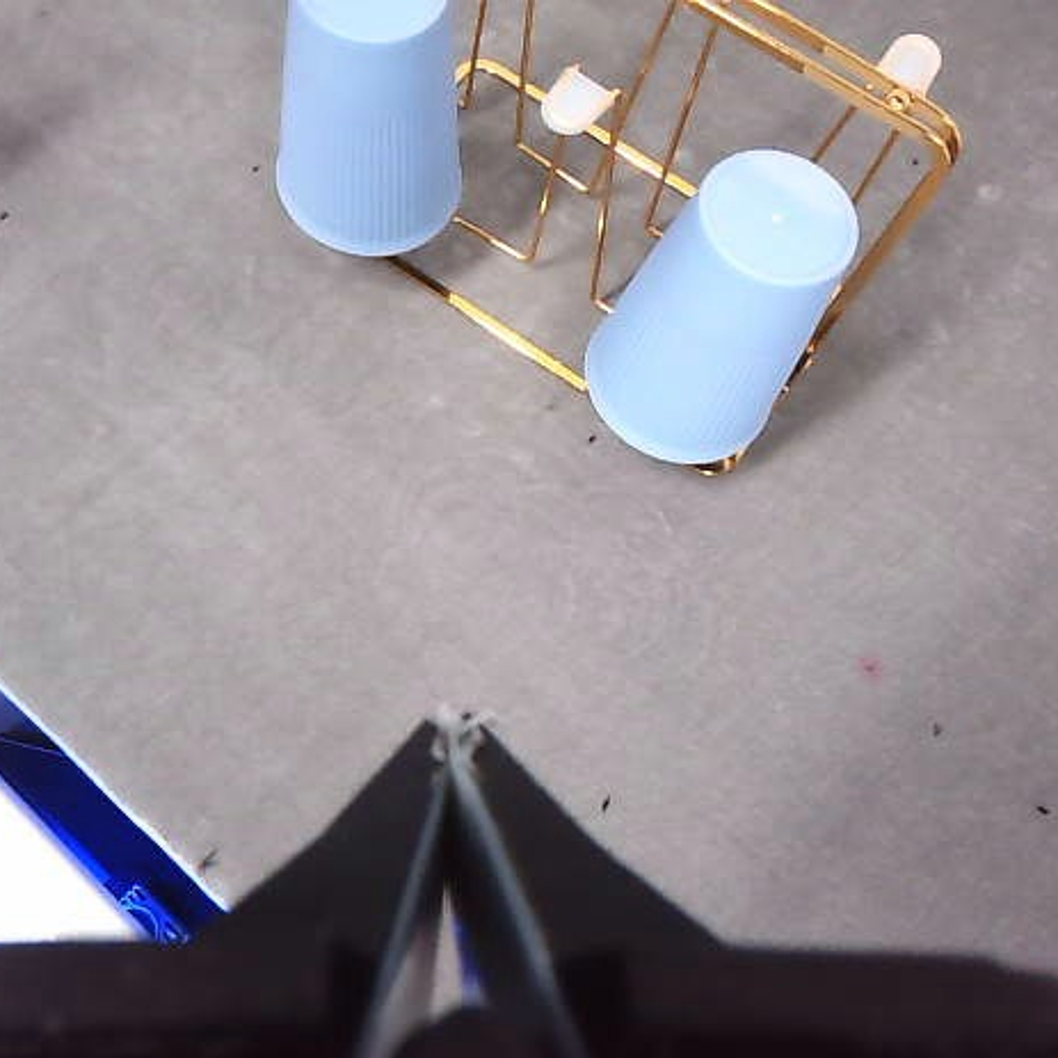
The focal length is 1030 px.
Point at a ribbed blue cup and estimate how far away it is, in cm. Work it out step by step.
Location: (369, 177)
Opposite edges: (282, 127), (455, 127)
Span in pixels = 455 - 282 = 173 px
Real span ≈ 6.7 cm
Depth = focal length · real span / span in pixels = 1030 · 6.7 / 173 = 39.9 cm
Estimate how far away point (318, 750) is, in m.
0.43
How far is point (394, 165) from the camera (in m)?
0.40
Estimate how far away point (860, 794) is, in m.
0.43
